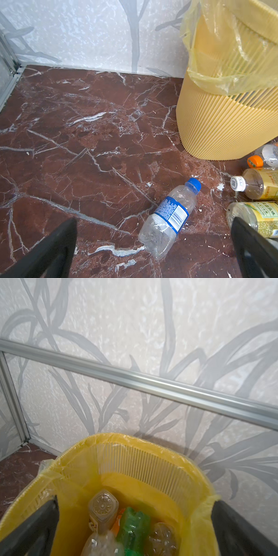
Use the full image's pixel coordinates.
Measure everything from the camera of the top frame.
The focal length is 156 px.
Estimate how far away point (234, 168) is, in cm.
40.5
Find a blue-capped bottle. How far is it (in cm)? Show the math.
Position in the image: (169, 214)
Opposite edges: (157, 208), (183, 224)
Size in the image = √((183 - 157)² + (224 - 208)²) = 31 px
Actual size ≈ 5.2 cm
Distance from the camera = focal length × actual size / size in the image = 156 × 5.2 / 31 = 26.2 cm
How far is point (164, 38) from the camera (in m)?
0.485
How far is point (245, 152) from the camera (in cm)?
38.3
